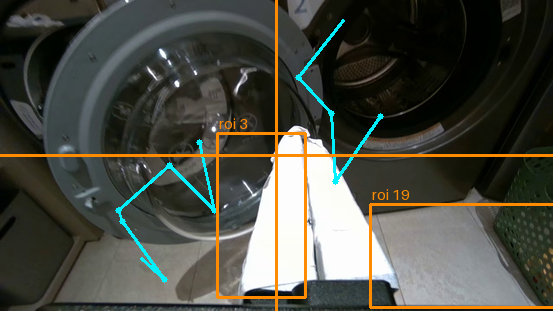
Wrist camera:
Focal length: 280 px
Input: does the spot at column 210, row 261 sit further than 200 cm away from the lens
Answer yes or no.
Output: no
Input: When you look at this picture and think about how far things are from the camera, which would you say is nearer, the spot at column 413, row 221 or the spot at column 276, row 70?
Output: the spot at column 276, row 70
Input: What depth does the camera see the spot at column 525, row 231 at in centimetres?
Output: 81.9 cm
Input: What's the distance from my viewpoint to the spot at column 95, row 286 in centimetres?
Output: 101.5 cm
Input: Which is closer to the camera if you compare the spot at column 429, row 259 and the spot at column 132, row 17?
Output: the spot at column 132, row 17
